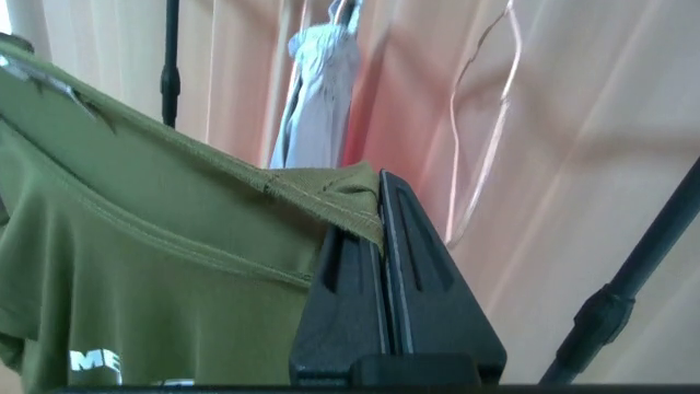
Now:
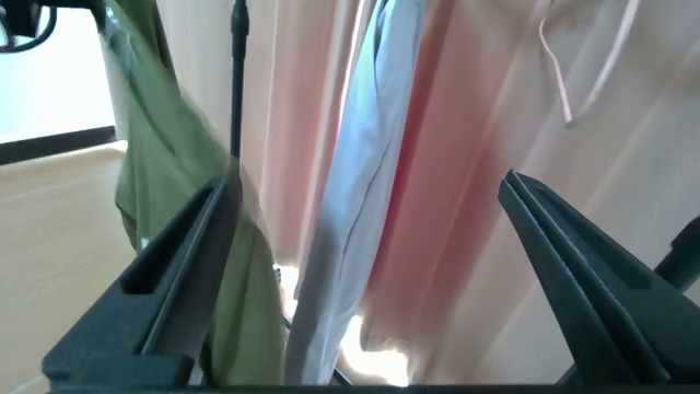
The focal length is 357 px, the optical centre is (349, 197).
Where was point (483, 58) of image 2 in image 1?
[405, 131]
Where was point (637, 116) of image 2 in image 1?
[540, 189]
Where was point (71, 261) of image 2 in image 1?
out of view
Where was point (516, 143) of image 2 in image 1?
[440, 210]
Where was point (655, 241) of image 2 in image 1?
[567, 301]
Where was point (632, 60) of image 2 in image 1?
[531, 140]
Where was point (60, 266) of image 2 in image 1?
out of view
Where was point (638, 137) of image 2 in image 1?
[543, 207]
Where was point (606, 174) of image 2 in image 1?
[520, 240]
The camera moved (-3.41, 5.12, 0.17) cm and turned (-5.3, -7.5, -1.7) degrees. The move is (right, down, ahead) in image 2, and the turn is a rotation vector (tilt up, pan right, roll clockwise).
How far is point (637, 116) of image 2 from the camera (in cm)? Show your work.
In image 1: (540, 189)
Lens distortion: small
Corrected for the turn = (540, 189) rotated by (5.3, 7.5, 1.7) degrees = (607, 161)
Parallax in y = 161 - 116 = 45 px
Pixels from centre = 161 - 197 = -36 px
Depth = (focal length * move down - pixels from centre * move ahead) / parallax = (357 * 5.12 - (-36) * 0.17) / 45 = (1827.84 - (-6.12)) / 45 = 1833.96 / 45 = 40.8 cm
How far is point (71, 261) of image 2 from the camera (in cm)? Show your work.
In image 1: out of view, so can't triangulate
Depth by eye: about 114.0 cm
